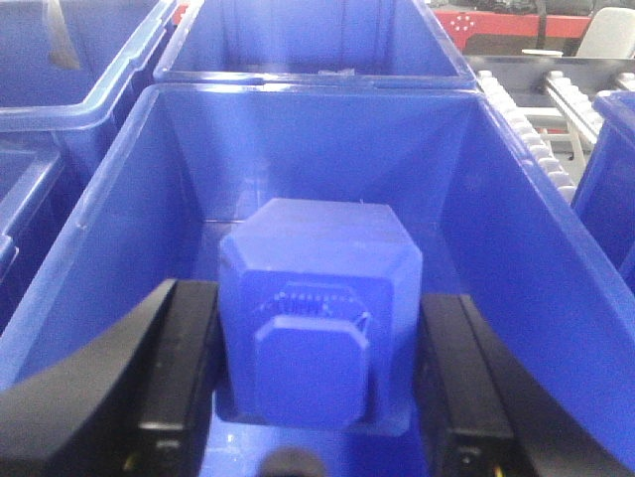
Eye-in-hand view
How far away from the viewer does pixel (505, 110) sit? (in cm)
Roughly 82.1 centimetres from the viewpoint.
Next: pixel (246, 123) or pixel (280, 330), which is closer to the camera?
Pixel (280, 330) is closer.
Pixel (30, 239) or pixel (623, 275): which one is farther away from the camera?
I'd go with pixel (623, 275).
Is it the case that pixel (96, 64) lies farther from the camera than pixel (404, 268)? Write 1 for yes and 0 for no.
1
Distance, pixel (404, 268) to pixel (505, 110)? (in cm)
My estimate is 81.3 centimetres.
